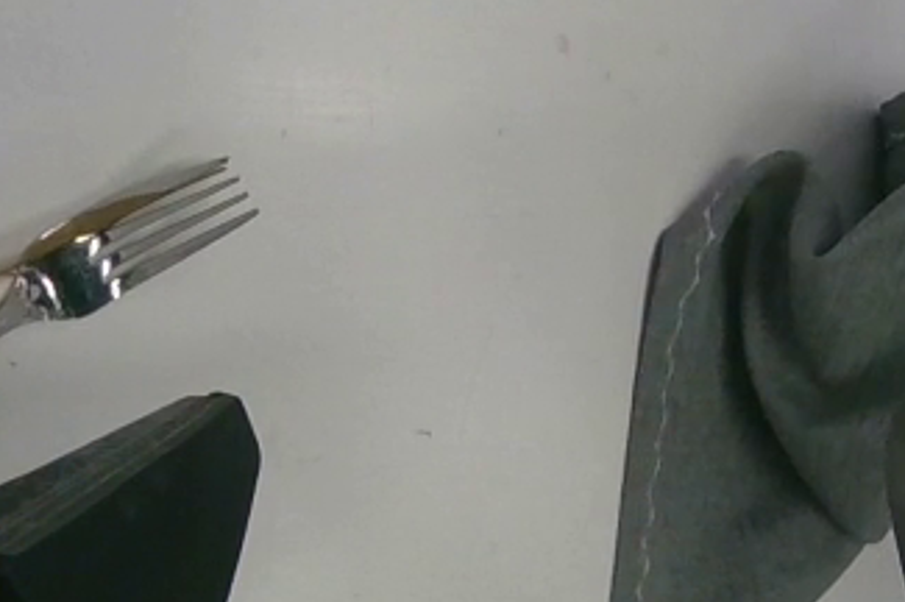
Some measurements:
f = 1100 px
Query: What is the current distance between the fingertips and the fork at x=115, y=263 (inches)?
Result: 8.6 in.
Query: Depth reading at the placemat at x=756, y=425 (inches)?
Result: 22.1 in.
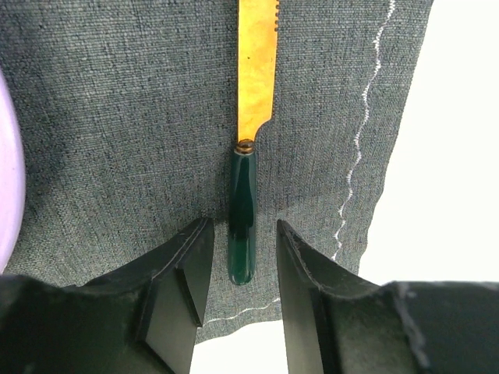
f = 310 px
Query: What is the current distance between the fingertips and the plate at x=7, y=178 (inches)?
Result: 3.7 in.
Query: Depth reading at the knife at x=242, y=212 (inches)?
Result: 5.8 in.
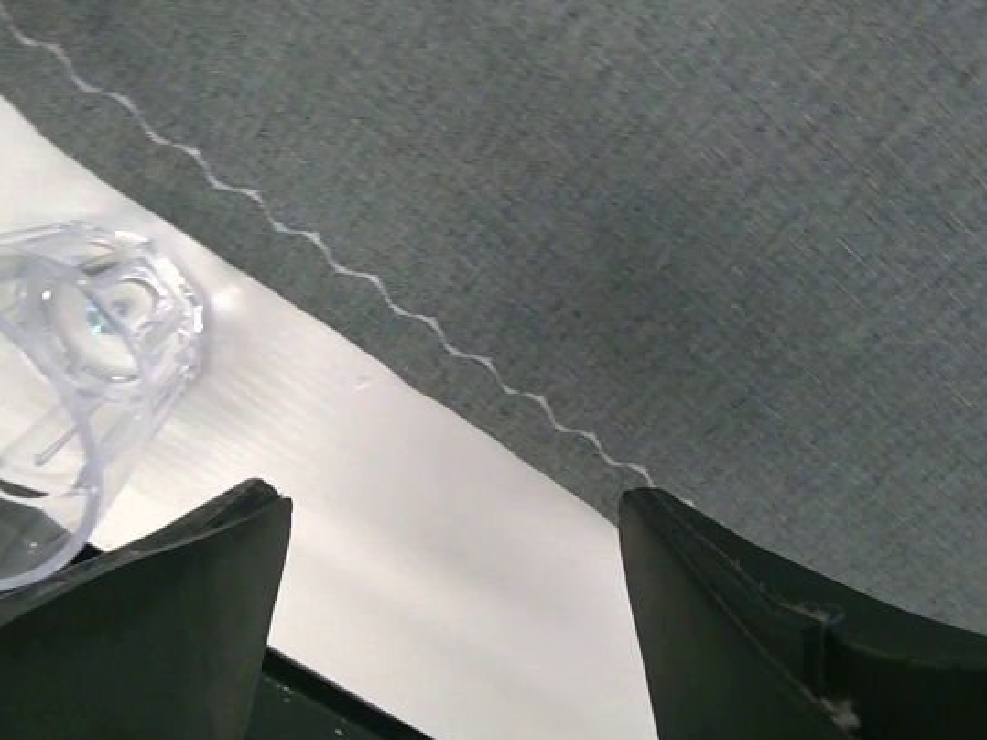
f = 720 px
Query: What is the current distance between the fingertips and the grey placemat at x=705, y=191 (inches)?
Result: 5.0 in.
